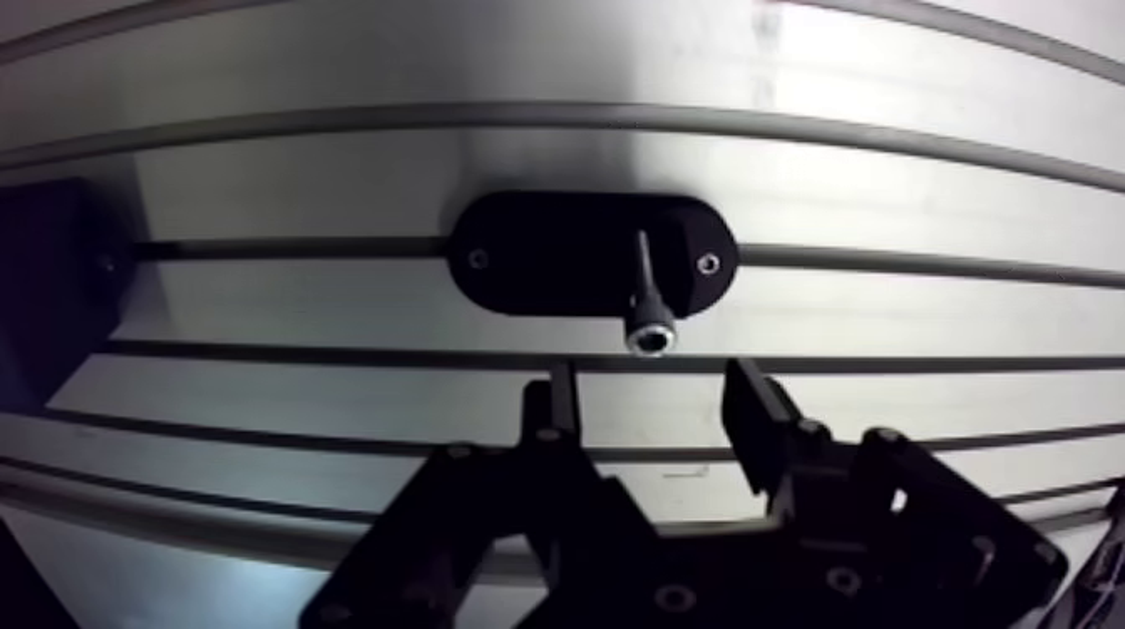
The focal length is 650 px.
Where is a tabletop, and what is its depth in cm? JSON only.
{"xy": [335, 183], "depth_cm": 22.5}
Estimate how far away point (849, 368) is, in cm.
26.3
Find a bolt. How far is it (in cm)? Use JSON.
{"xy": [648, 315], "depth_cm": 19.2}
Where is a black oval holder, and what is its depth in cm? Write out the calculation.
Pixel: (536, 253)
Opposite edges: (442, 251), (738, 257)
Apparent size = √((738 - 442)² + (257 - 251)²) = 296 px
Real size ≈ 10.6 cm
Distance from the camera = focal length · real size / apparent size = 650 · 10.6 / 296 = 23.3 cm
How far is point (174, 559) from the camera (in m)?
0.329
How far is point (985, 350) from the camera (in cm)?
25.0
